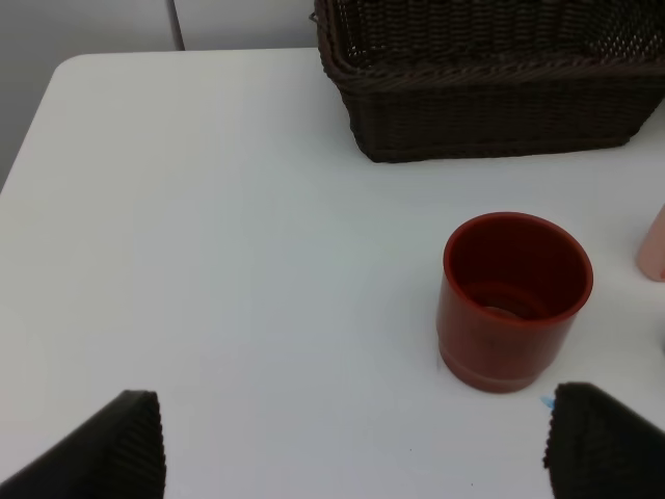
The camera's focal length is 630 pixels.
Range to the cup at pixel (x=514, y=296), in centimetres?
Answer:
44.2 centimetres
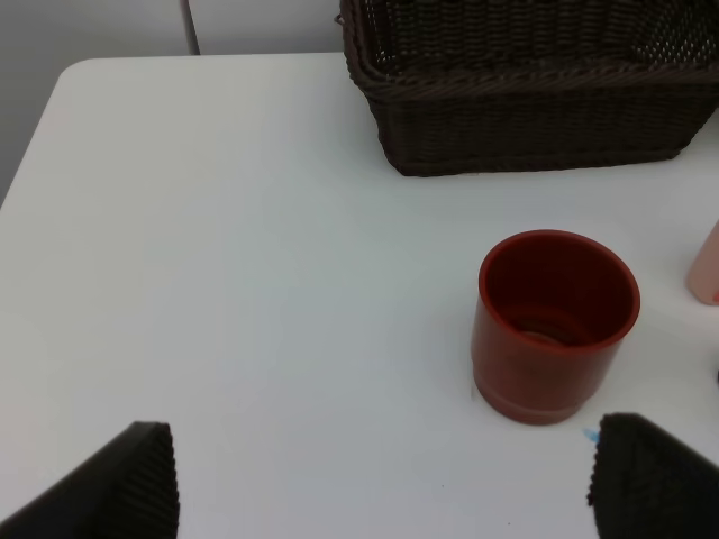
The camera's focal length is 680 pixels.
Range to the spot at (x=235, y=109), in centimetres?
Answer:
61.2 centimetres
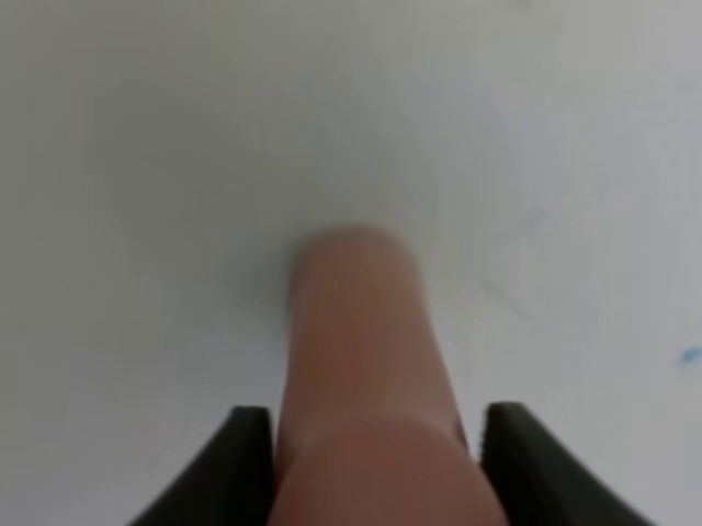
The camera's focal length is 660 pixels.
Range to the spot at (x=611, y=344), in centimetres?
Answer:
15.2 centimetres
